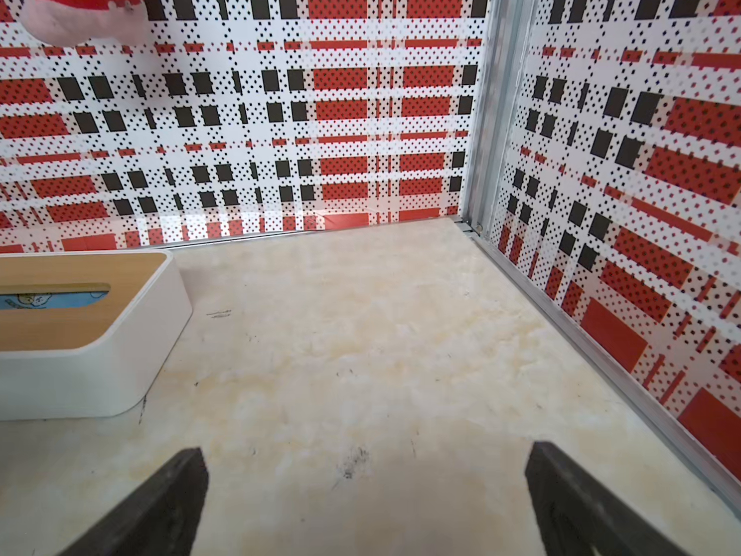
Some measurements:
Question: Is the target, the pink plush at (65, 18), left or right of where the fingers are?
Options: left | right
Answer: left

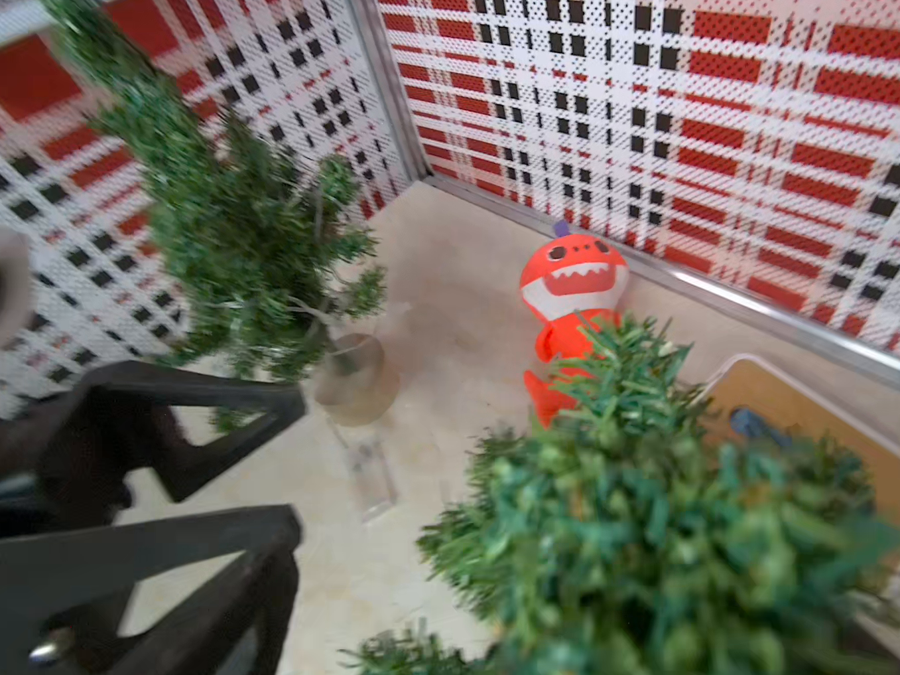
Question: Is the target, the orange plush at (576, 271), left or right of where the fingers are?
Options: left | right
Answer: right

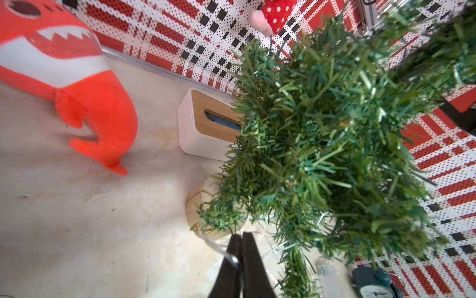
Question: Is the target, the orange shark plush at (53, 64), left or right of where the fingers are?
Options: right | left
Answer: left

